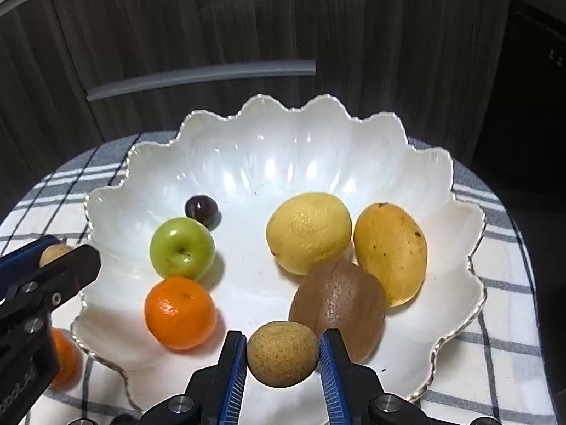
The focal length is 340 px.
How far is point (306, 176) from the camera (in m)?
0.304
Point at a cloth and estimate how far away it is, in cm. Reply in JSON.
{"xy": [497, 368], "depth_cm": 19.7}
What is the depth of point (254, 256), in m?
0.267
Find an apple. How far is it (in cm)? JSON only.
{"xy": [182, 248], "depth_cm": 22.5}
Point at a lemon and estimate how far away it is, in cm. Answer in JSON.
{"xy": [309, 233], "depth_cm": 21.5}
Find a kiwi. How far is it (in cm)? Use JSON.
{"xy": [338, 307], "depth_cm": 18.0}
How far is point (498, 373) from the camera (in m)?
0.194
